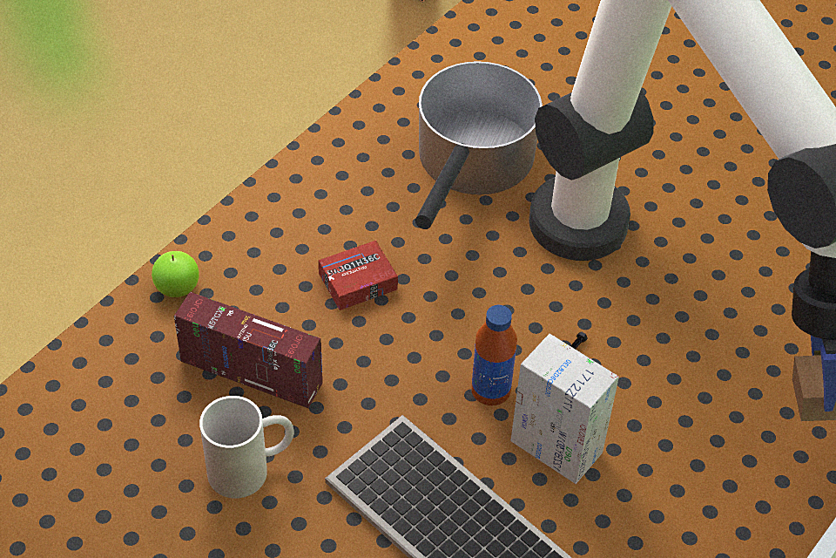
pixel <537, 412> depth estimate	1.80 m.
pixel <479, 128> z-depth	2.22 m.
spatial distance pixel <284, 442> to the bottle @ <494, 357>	0.27 m.
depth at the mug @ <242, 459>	1.76 m.
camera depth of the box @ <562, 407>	1.76 m.
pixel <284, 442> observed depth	1.83 m.
